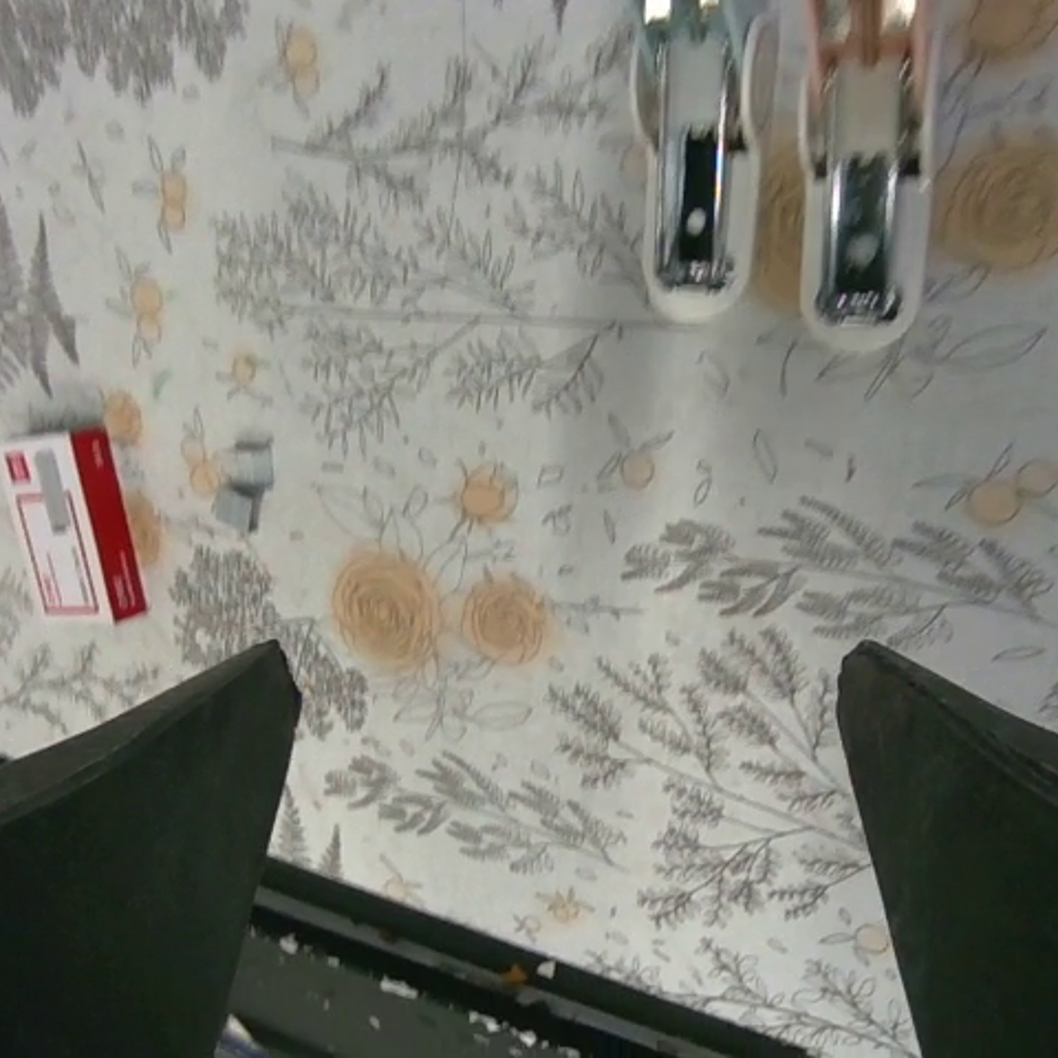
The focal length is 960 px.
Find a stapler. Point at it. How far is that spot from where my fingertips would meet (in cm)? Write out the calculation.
Where the fingertips would meet: pixel (563, 657), depth: about 14.9 cm
Stapler: pixel (867, 109), depth: about 19.5 cm
Ahead = object depth - fingertip depth = 19.5 - 14.9 = 4.6 cm
Right of the fingertips: about 6.2 cm
Down from the fingertips: about -10.7 cm
Total distance = sqrt(ahead^2 + right^2 + down^2) = sqrt(4.6^2 + 6.2^2 + (-10.7)^2) = 13.2 cm
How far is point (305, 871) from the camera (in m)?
0.35
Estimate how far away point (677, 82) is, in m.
0.21
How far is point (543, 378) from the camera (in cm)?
26.3
